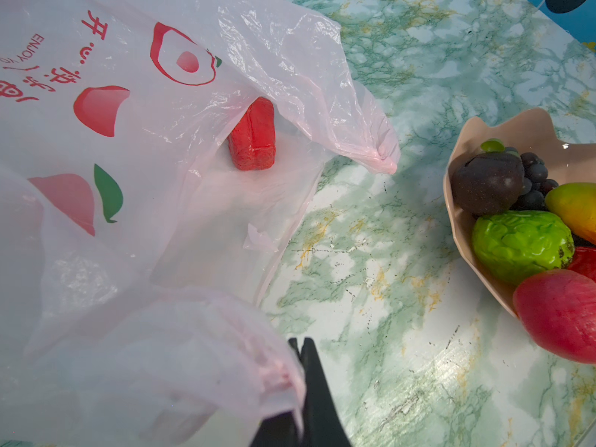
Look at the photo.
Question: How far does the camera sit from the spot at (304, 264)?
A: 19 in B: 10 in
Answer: B: 10 in

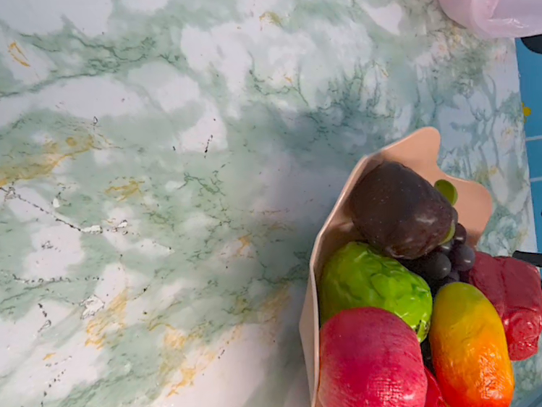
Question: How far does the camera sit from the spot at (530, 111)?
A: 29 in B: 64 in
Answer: A: 29 in

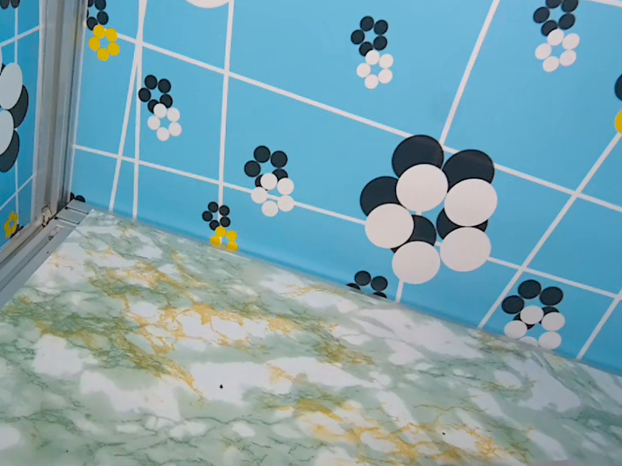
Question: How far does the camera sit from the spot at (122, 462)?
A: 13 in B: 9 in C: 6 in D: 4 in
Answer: A: 13 in

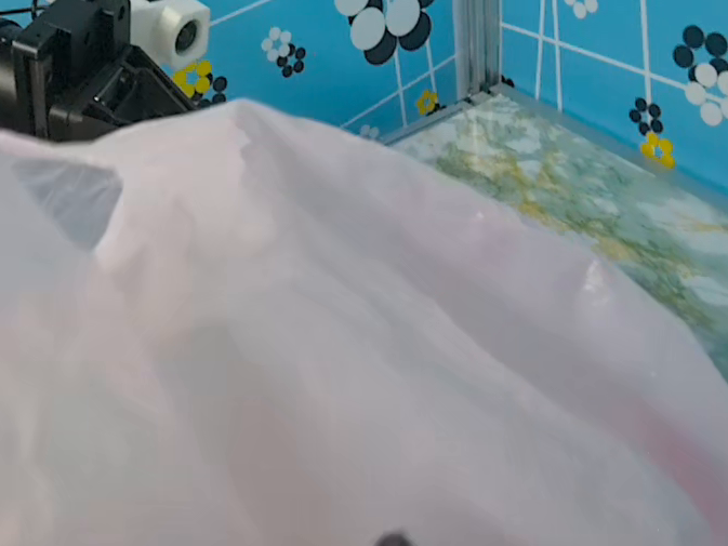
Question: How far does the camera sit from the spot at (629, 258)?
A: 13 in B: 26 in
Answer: B: 26 in

